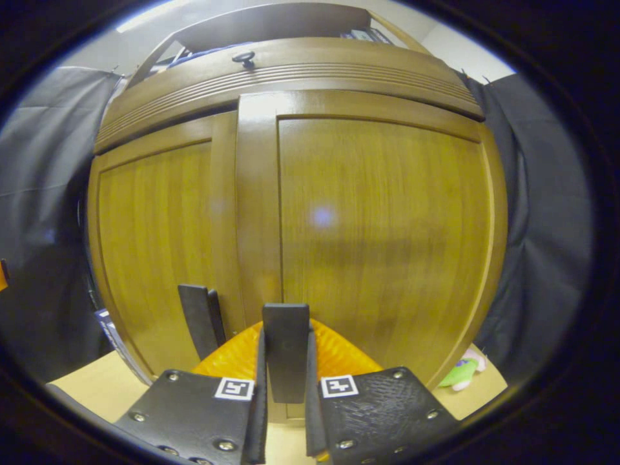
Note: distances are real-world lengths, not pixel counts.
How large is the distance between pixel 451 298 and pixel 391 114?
0.187 meters

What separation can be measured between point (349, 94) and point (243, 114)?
8.8 cm

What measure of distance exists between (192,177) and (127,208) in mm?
100

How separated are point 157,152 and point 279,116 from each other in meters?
0.137

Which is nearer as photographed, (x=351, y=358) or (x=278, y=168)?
(x=351, y=358)

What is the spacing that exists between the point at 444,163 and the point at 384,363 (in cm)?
22.2

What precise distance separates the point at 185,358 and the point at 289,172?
0.911 ft

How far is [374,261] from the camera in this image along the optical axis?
0.490ft

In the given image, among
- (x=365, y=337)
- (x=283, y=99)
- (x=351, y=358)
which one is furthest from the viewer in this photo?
(x=365, y=337)

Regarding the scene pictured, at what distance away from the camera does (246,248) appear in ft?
0.478

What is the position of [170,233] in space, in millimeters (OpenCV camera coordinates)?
(-132, 0, 163)

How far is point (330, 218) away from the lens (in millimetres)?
146

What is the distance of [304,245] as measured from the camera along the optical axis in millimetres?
148

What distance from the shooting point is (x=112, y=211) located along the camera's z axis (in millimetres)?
159

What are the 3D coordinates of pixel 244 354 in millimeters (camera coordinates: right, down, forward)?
(-32, 73, 86)

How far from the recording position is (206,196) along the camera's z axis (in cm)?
15.7

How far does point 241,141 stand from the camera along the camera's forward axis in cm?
13.5

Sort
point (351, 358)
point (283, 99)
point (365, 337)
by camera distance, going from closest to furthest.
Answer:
point (351, 358), point (283, 99), point (365, 337)

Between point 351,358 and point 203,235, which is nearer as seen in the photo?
point 351,358

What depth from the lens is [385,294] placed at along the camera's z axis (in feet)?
0.499

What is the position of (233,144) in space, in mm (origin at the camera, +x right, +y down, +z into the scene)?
(-60, -82, 144)

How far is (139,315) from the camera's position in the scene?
6.97 inches
